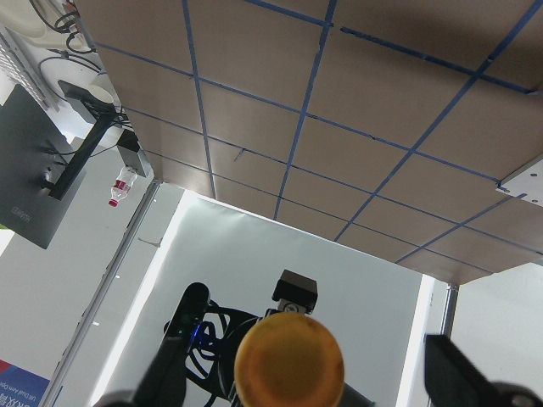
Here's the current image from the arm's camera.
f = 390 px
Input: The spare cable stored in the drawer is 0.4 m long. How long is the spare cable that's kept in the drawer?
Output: 0.4 m
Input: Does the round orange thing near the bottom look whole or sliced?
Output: Whole
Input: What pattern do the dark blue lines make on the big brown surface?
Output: Grid
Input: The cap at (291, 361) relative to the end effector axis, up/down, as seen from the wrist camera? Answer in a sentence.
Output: Jog 6mm down.
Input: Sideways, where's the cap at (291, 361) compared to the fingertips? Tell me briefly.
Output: 4mm left.
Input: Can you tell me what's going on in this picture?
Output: A round orange object sits in front of black robot hardware and cables, with a white surface, a brown panelled surface crossed by dark blue lines, and a small bottle off to the left.
